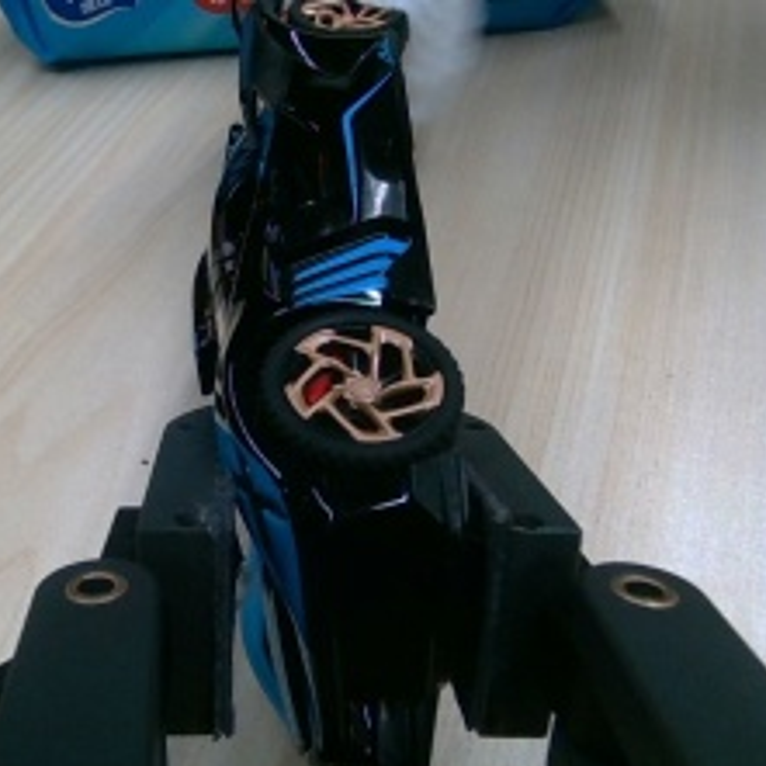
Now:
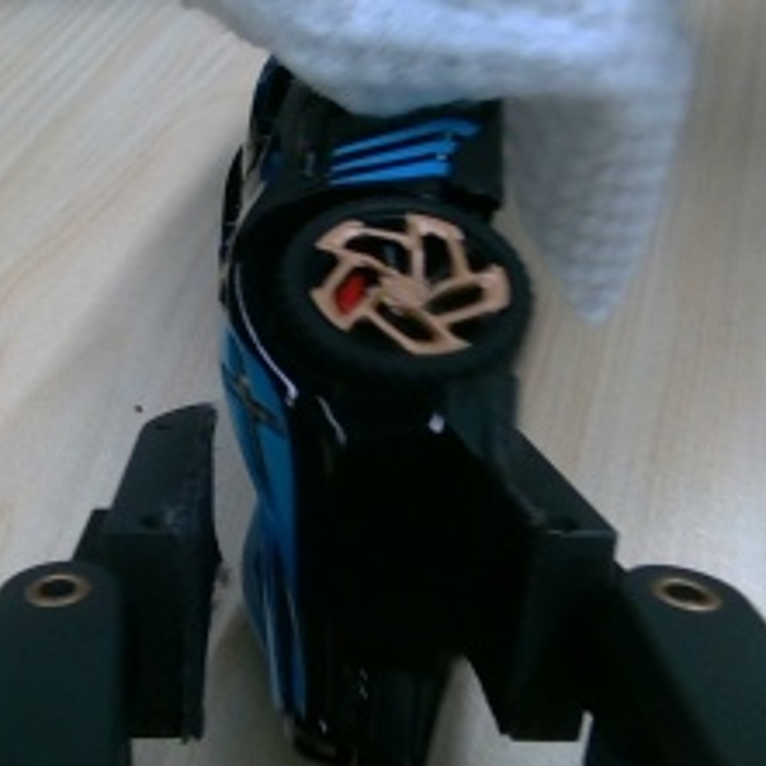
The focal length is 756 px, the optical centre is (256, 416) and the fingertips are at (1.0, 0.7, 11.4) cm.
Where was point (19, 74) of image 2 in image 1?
[35, 161]
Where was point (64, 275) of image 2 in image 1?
[77, 343]
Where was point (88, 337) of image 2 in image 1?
[99, 400]
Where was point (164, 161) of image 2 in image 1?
[165, 238]
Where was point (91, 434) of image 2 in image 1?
[103, 486]
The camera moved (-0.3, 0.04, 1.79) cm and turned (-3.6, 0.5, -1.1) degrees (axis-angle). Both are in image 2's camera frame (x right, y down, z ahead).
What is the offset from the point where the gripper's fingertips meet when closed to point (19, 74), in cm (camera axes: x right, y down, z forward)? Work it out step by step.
Match in image 1: (35, 161)
Lens distortion: small
Corrected for the turn = (35, 161) rotated by (3.6, -0.5, 1.1) degrees = (28, 102)
Shift in y = 102 - 74 = 28 px
Pixels from centre = 102 - 416 = -314 px
Depth = (focal length · move down - pixels from centre · move ahead) / shift = (756 · 0.04 - (-314) · 1.79) / 28 = (30.24 - (-562.06)) / 28 = 592.3 / 28 = 21.2 cm
Right of the camera = (x - centre x) · depth / focal length = (19 - 256) · 21.2 / 756 = -6.6 cm
Down from the camera = (y - centre y) · depth / focal length = (74 - 416) · 21.2 / 756 = -9.6 cm
Offset = (right, down, depth) - fingertips = (-6.6, -9.6, 21.2) - (1.0, 0.7, 11.4) = (-7.6, -10.3, 9.8) cm
Would the fingertips close on that exact spot? no
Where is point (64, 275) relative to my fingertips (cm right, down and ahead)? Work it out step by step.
Match in image 1: (77, 343)
Lens distortion: small
Corrected for the turn = (77, 343) rotated by (3.6, -0.5, 1.1) degrees = (70, 291)
Shift in y = 291 - 275 = 16 px
Pixels from centre = 291 - 416 = -125 px
Depth = (focal length · move down - pixels from centre · move ahead) / shift = (756 · 0.04 - (-125) · 1.79) / 16 = (30.24 - (-223.75)) / 16 = 253.99 / 16 = 15.9 cm
Right of the camera = (x - centre x) · depth / focal length = (64 - 256) · 15.9 / 756 = -4.0 cm
Down from the camera = (y - centre y) · depth / focal length = (275 - 416) · 15.9 / 756 = -3.0 cm
Offset = (right, down, depth) - fingertips = (-4.0, -3.0, 15.9) - (1.0, 0.7, 11.4) = (-5.0, -3.7, 4.5) cm
Would the fingertips close on that exact spot? no
